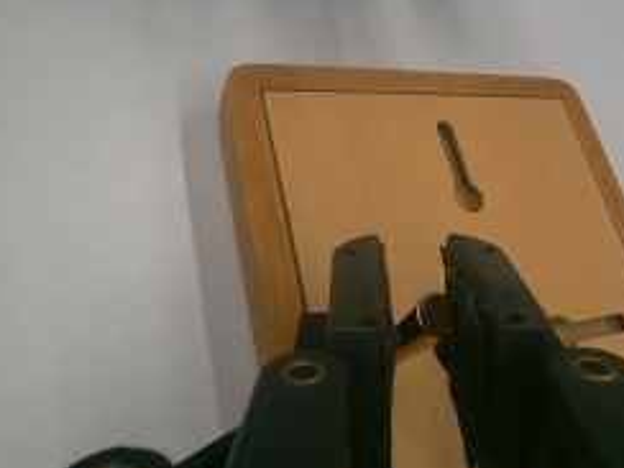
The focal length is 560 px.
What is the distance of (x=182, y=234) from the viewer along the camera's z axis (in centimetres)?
14.9

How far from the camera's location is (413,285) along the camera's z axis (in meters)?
0.135

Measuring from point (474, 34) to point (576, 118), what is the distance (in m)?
0.059

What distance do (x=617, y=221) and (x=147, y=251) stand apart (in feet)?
0.461

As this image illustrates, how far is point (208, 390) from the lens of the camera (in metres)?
0.135

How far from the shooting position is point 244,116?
152 millimetres

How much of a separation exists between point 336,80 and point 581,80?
4.98 inches

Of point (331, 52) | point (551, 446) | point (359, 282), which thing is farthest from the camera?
point (331, 52)

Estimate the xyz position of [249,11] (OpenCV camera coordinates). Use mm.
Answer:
(-20, -73, 186)

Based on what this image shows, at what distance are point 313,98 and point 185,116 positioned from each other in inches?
1.45

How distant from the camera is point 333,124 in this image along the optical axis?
158 mm

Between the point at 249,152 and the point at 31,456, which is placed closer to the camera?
the point at 31,456

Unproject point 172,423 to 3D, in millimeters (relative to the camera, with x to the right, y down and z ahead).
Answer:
(-32, 43, 130)

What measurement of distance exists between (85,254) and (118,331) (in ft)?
0.068

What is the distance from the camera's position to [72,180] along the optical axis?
5.77 inches

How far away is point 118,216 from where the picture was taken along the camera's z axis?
14.6 centimetres

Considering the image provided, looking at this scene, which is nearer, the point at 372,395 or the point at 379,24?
the point at 372,395

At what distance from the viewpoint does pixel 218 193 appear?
0.515 feet

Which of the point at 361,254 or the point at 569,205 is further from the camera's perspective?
the point at 569,205

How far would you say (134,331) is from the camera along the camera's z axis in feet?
0.446

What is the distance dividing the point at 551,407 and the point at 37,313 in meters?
0.113

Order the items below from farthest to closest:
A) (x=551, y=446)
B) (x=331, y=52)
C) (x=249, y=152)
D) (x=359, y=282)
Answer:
1. (x=331, y=52)
2. (x=249, y=152)
3. (x=359, y=282)
4. (x=551, y=446)

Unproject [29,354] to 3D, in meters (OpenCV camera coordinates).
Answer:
(-0.062, 0.027, 0.128)
